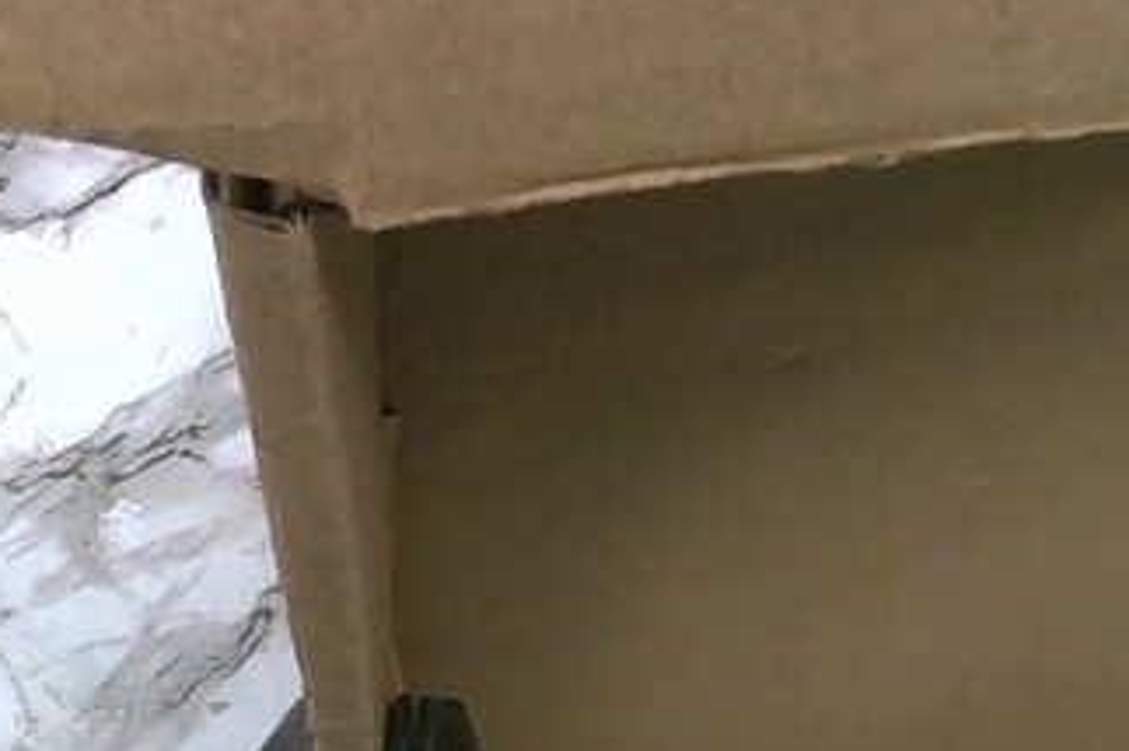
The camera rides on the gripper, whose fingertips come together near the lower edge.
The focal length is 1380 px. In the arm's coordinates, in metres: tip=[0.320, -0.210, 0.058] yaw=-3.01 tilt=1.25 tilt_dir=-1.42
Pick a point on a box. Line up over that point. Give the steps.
Box: at (976, 543)
Going straight down, the gripper lands at: (376, 730)
Error right in the image ~ 0.068 m
Error up in the image ~ 0.021 m
Image right, in the arm's axes = (cos(yaw), sin(yaw)) = (cos(-3.01), sin(-3.01)) = (-0.991, -0.131)
Image up, in the arm's axes = (-sin(yaw), cos(yaw)) = (0.131, -0.991)
Move = error right * image right + error up * image up = 0.068 * (-0.991, -0.131) + 0.021 * (0.131, -0.991) = (-0.065, -0.030) m
Goal = tip + move = (0.320, -0.210) + (-0.065, -0.030) = (0.255, -0.240) m
Distance to move = sqrt((-0.065)**2 + (-0.030)**2) = 0.072 m
Lined up before moving (within 0.02 m)? 0.072 >= 0.02, so no
